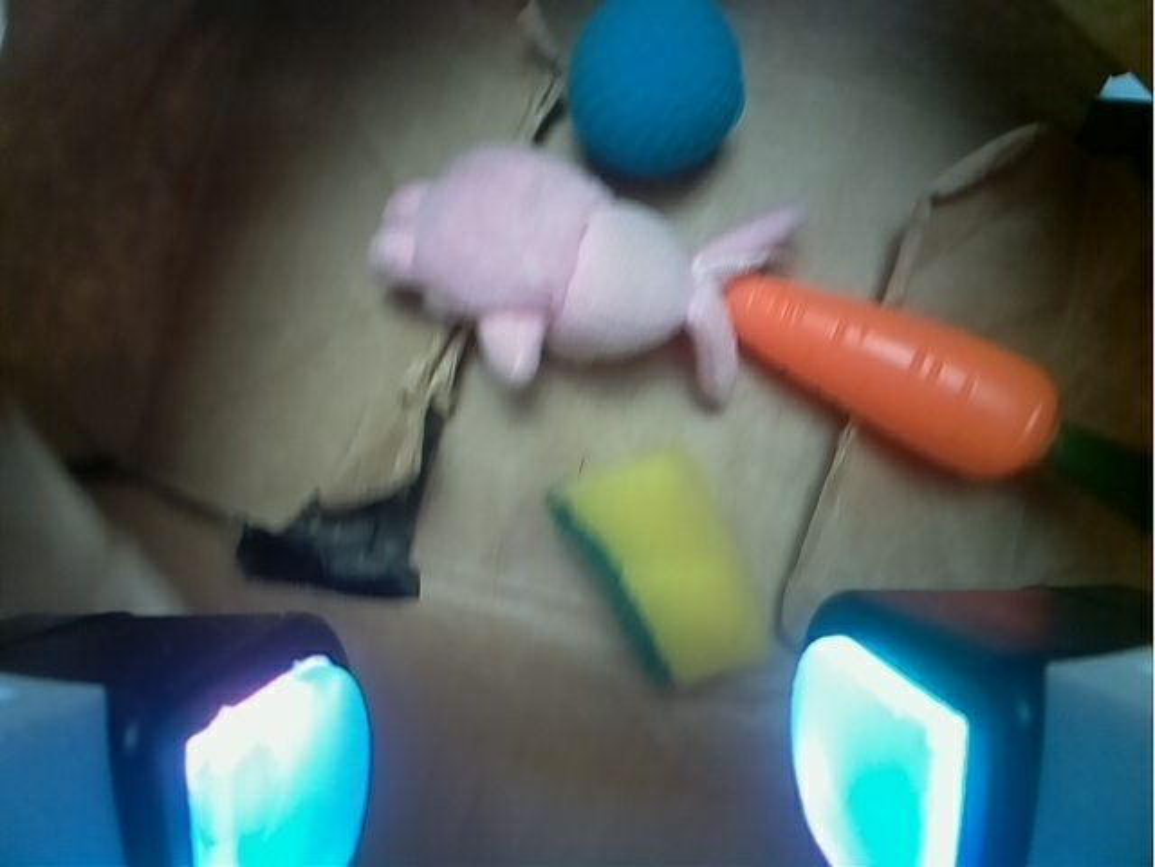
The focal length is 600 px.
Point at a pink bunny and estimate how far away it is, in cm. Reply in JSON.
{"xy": [515, 244], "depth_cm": 12.2}
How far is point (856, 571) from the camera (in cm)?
15.1
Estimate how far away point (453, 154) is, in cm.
15.8
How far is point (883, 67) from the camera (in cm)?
15.1
